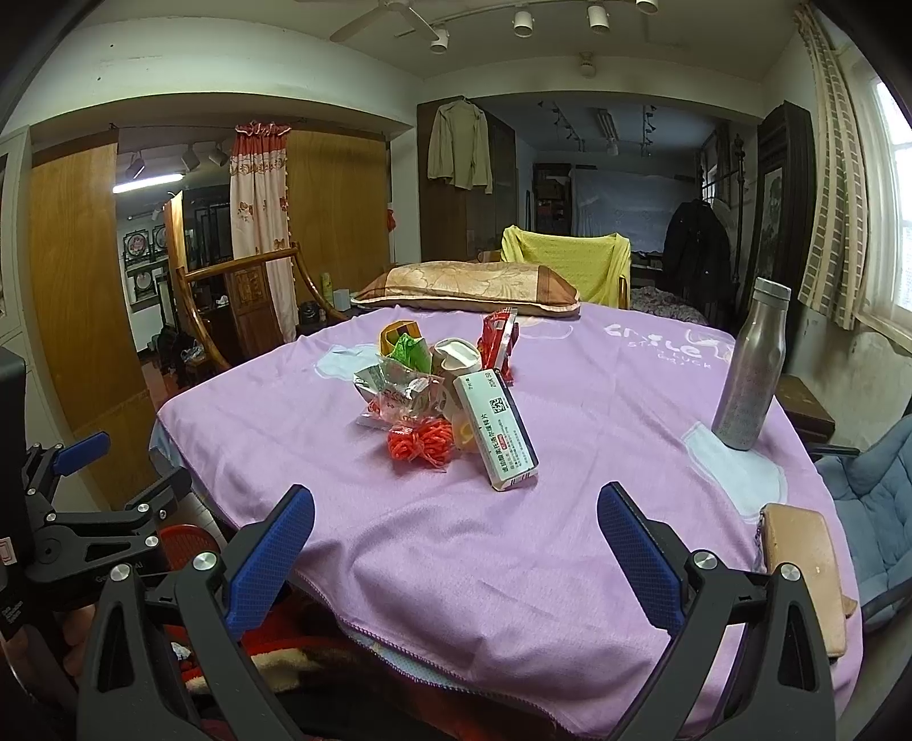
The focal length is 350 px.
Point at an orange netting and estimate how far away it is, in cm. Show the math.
Pixel: (419, 442)
Endpoints: (389, 452), (454, 439)
Size in pixels = sqrt((454 - 389)**2 + (452 - 439)**2) = 66 px
Actual size ~ 6.5 cm
Distance = focal length * actual size / size in pixels = 350 * 6.5 / 66 = 34.5 cm
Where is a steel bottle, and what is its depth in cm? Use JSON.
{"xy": [747, 365], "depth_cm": 30.2}
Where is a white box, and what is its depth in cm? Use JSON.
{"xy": [496, 432], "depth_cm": 31.6}
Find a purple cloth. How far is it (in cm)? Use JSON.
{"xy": [513, 541], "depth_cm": 25.0}
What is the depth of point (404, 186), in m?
2.542
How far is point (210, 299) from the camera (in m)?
3.119
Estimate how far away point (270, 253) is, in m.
1.138
